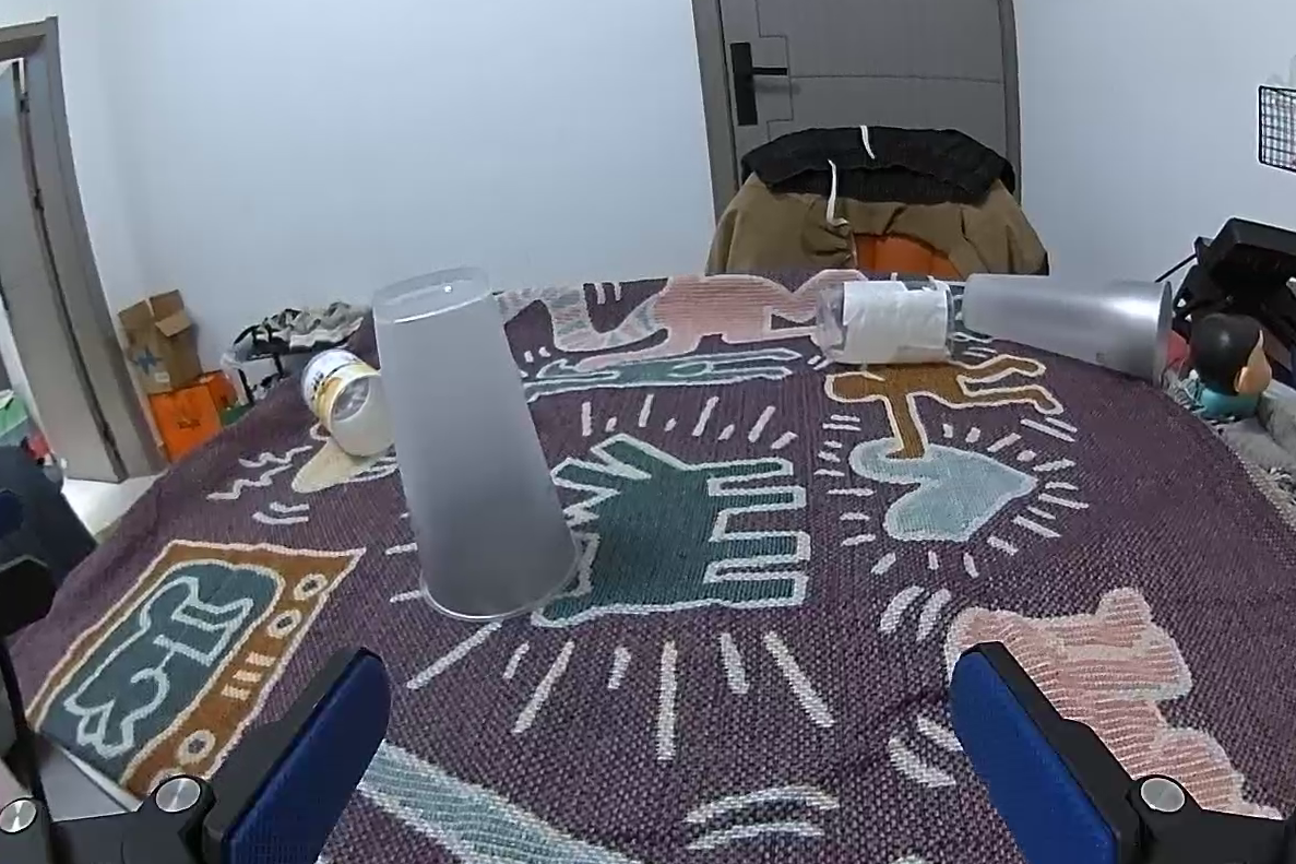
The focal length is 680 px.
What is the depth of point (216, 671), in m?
0.28
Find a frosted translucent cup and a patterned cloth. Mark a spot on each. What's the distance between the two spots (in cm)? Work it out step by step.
Frosted translucent cup: at (496, 546), depth ≈ 29.4 cm
Patterned cloth: at (709, 754), depth ≈ 22.6 cm
Offset across the image ≈ 11.4 cm
Depth offset = 29.4 - 22.6 = 6.8 cm
Total distance = sqrt(offset across the image^2 + depth offset^2) = sqrt(11.4^2 + 6.8^2) = 13.3 cm
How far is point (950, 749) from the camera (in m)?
0.21
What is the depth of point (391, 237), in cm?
191.8
